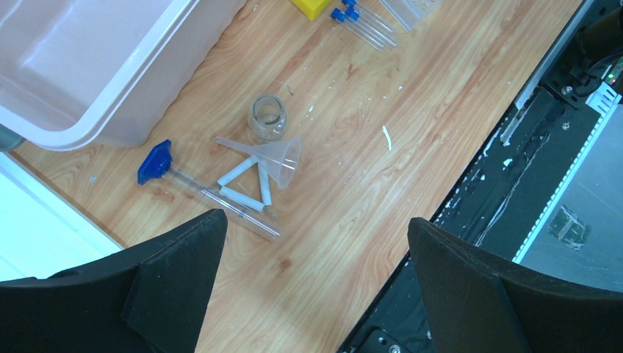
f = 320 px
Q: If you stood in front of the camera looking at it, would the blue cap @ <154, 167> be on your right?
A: yes
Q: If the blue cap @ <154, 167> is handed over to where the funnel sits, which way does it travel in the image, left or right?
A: right
